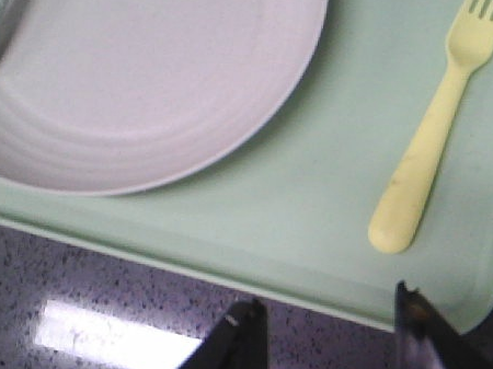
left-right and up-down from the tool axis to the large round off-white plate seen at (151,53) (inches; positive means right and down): [-3.7, -1.5]
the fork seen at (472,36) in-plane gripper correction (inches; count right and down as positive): [+3.1, -1.8]
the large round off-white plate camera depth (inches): 11.5
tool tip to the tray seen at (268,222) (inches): 6.4
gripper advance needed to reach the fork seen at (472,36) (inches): 8.0
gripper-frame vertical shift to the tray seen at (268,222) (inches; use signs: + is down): +1.6
